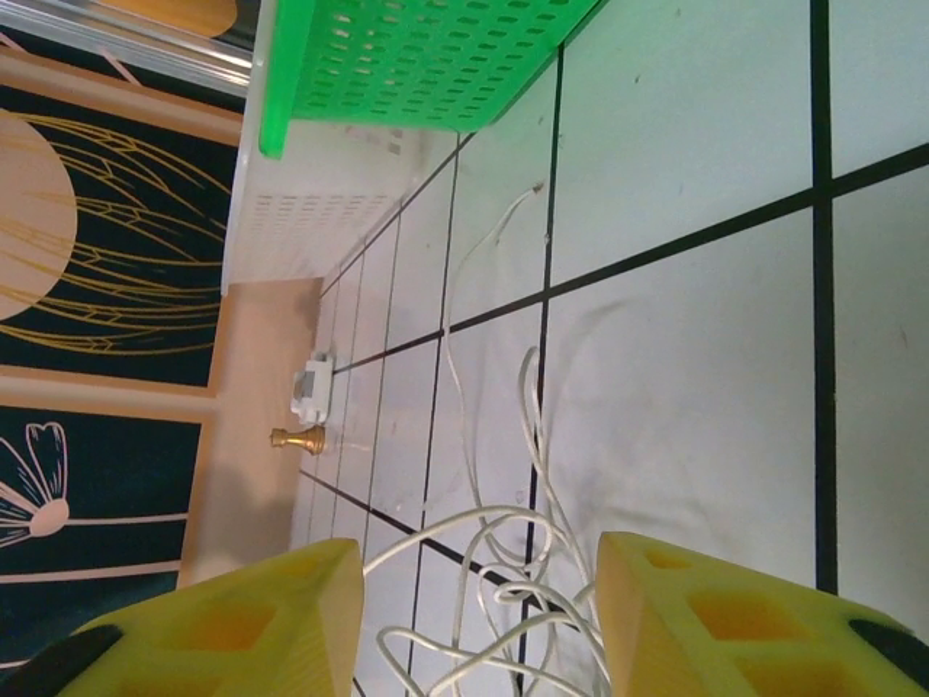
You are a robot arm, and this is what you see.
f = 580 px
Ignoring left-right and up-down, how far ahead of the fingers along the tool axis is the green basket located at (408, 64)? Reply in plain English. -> The approach-axis offset between the TCP and the green basket located at (408, 64) is 6.1 inches.
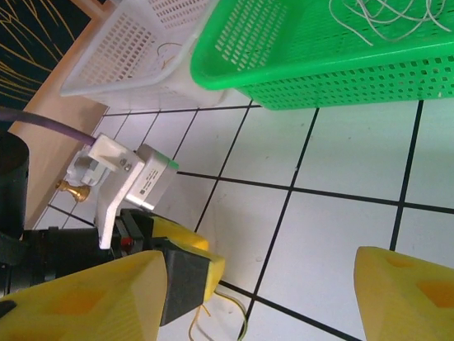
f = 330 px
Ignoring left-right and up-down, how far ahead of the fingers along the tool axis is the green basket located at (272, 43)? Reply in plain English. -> The approach-axis offset between the TCP and the green basket located at (272, 43) is 14.4 inches.
